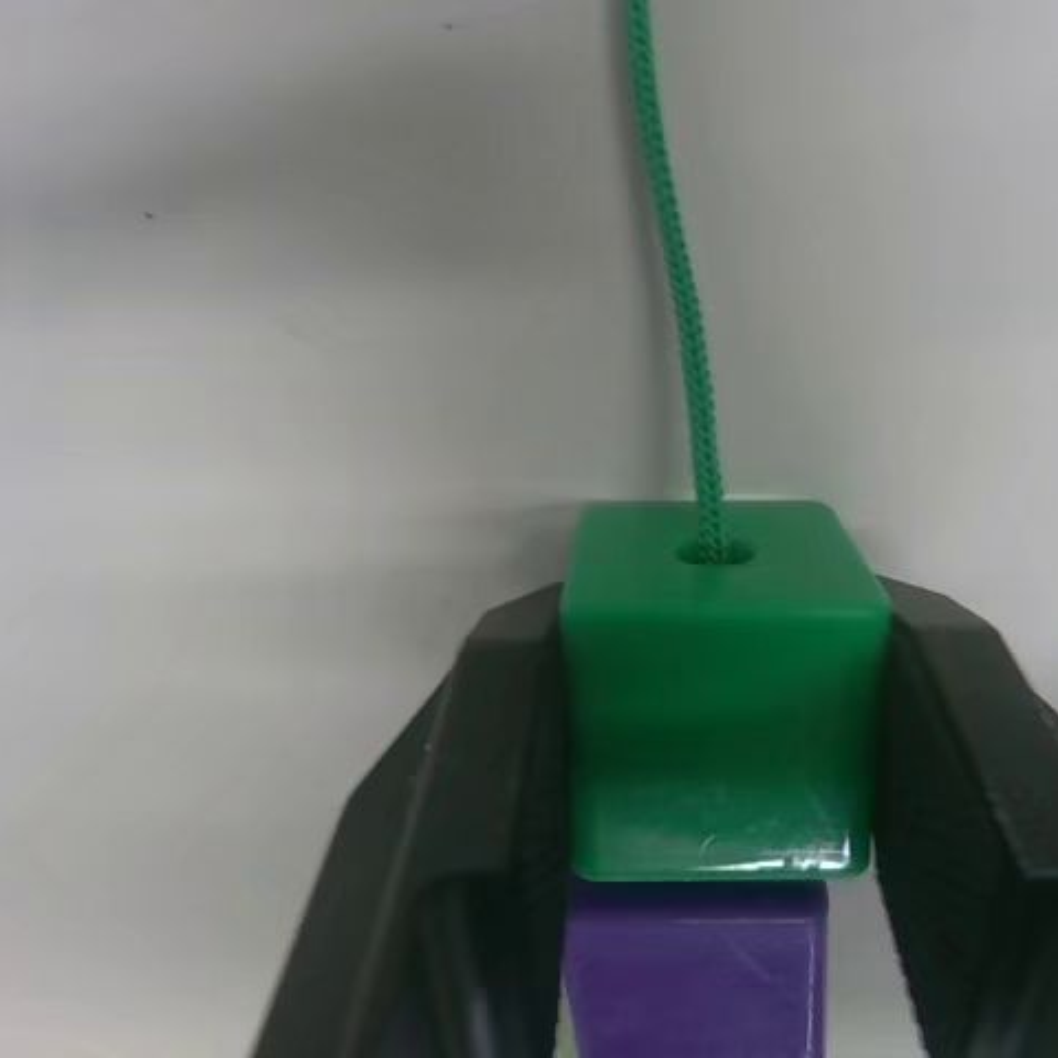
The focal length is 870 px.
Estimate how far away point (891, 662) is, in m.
0.075
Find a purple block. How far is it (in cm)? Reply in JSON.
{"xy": [695, 992], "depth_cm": 9.0}
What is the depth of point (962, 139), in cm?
8.0
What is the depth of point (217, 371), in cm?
9.4
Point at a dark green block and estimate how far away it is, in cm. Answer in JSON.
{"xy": [721, 704], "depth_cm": 7.6}
